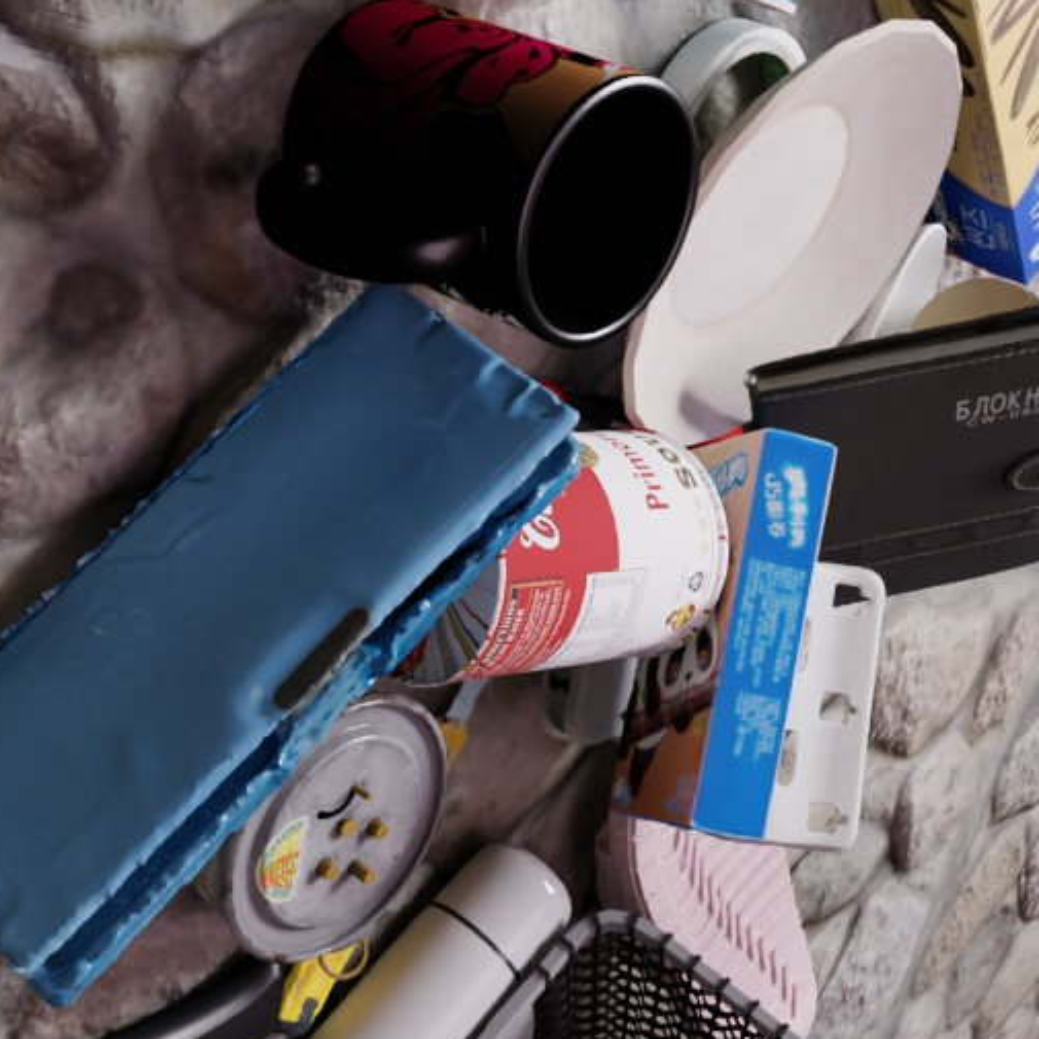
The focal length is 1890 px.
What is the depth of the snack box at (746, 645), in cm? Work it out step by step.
Opposite edges: (760, 430), (684, 828)
Physical size across the view ≈ 15.7 cm
Apparent size = sqrt((760 - 684)^2 + (828 - 430)^2) = 405 px
Distance = focal length * physical size / apparent size = 1890 * 15.7 / 405 = 73.3 cm
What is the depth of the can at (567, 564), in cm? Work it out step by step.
Opposite edges: (634, 430), (437, 686)
Physical size across the view ≈ 11.5 cm
Apparent size = sqrt((634 - 437)^2 + (686 - 430)^2) = 323 px
Distance = focal length * physical size / apparent size = 1890 * 11.5 / 323 = 67.3 cm
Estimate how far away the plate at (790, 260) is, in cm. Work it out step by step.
Opposite edges: (890, 20), (707, 437)
Physical size across the view ≈ 17.6 cm
Apparent size = sqrt((890 - 707)^2 + (437 - 20)^2) = 455 px
Distance = focal length * physical size / apparent size = 1890 * 17.6 / 455 = 73.1 cm
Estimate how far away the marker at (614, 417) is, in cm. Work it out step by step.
Opposite edges: (542, 385), (745, 428)
Physical size across the view ≈ 8.4 cm
Apparent size = sqrt((745 - 542)^2 + (428 - 385)^2) = 208 px
Distance = focal length * physical size / apparent size = 1890 * 8.4 / 208 = 76.3 cm
